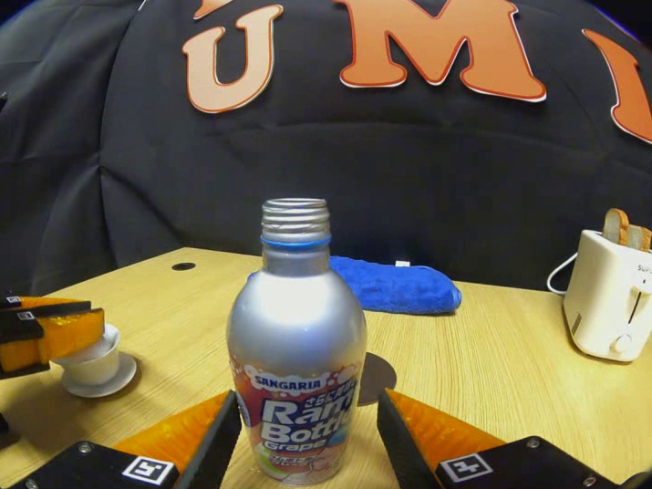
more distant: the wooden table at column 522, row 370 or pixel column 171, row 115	pixel column 171, row 115
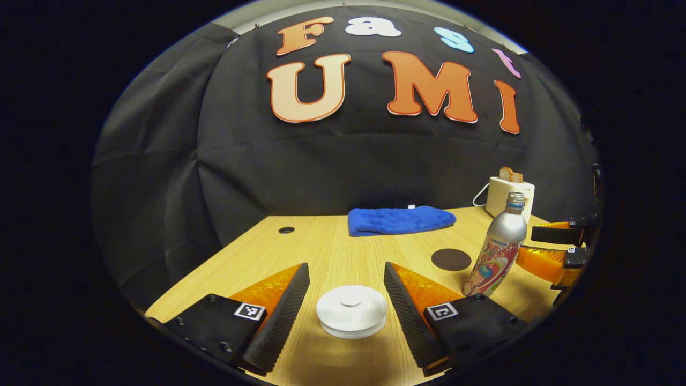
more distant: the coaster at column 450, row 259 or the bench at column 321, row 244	bench
